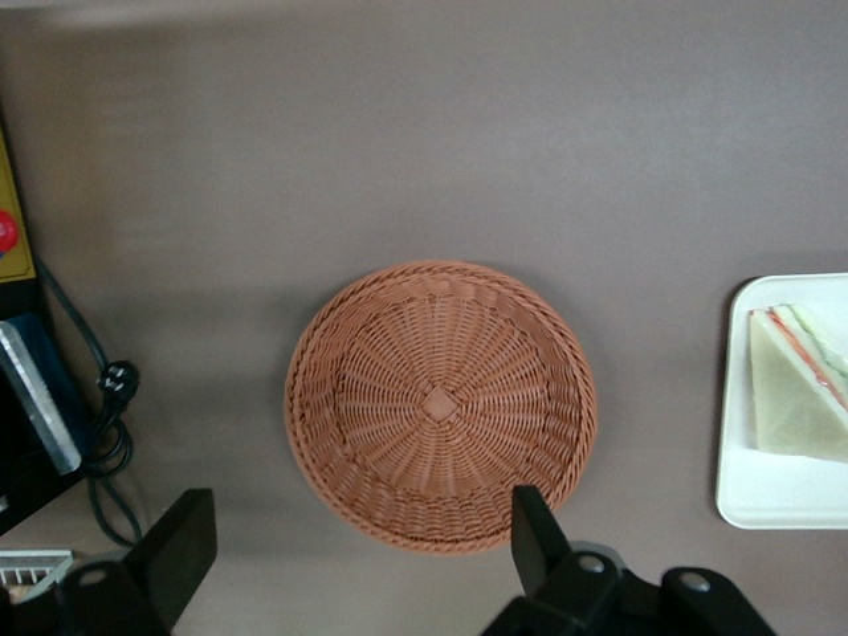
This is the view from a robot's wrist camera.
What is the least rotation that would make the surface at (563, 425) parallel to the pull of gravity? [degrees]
36°.
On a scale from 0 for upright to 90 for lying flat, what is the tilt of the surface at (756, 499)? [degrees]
89°.
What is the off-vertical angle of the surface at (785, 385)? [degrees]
16°.
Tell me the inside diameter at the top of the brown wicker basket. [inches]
10.8 in.
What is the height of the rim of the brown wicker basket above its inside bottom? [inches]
1.7 in.
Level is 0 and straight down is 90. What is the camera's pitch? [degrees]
77°.
